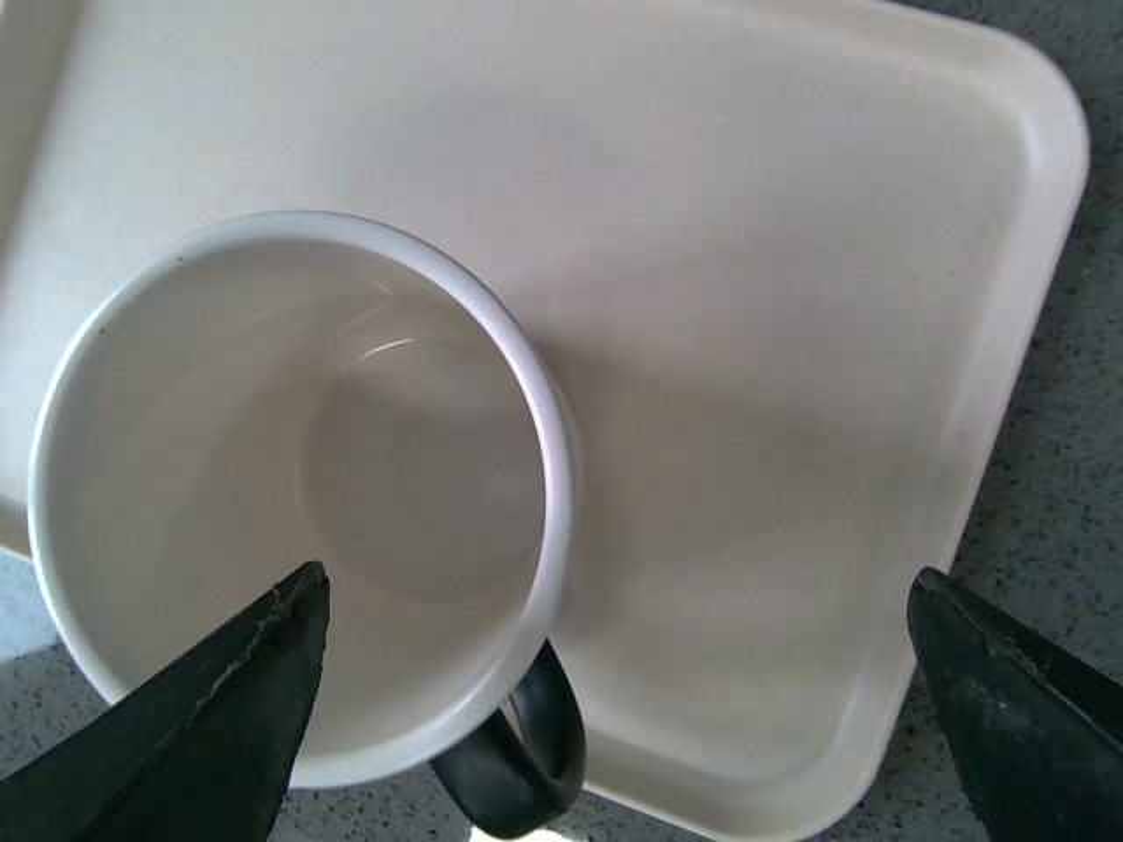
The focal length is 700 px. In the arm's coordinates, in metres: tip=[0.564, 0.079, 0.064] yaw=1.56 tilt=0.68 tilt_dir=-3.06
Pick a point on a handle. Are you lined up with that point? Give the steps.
Handle: pixel (513, 784)
Going straight down, the gripper lands at: (614, 562)
Offset right in the picture ~ -0.018 m
Offset up in the picture ~ -0.037 m
Picture right, in the arm's axes = (cos(yaw), sin(yaw)) = (cos(1.56), sin(1.56)) = (0.011, 1.000)
Picture up, in the arm's axes = (-sin(yaw), cos(yaw)) = (-1.000, 0.011)
Move = offset right * picture right + offset up * picture up = -0.018 * (0.011, 1.000) + (-0.037) * (-1.000, 0.011) = (0.037, -0.018) m
New position = tip + move = (0.564, 0.079) + (0.037, -0.018) = (0.601, 0.061) m
Distance to move = sqrt(0.037**2 + (-0.018)**2) = 0.041 m
Lined up (within 0.02 m)? 0.041 >= 0.02, so no
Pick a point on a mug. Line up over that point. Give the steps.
Mug: pixel (178, 455)
Going straight down, the gripper lands at: (614, 562)
Offset right in the picture ~ -0.089 m
Offset up in the picture ~ 0.021 m
Picture right, in the arm's axes = (cos(yaw), sin(yaw)) = (cos(1.56), sin(1.56)) = (0.011, 1.000)
Picture up, in the arm's axes = (-sin(yaw), cos(yaw)) = (-1.000, 0.011)
Move = offset right * picture right + offset up * picture up = -0.089 * (0.011, 1.000) + 0.021 * (-1.000, 0.011) = (-0.022, -0.089) m
New position = tip + move = (0.564, 0.079) + (-0.022, -0.089) = (0.542, -0.010) m
Distance to move = sqrt((-0.022)**2 + (-0.089)**2) = 0.092 m
Lined up before the move (within 0.02 m)? 0.092 >= 0.02, so no
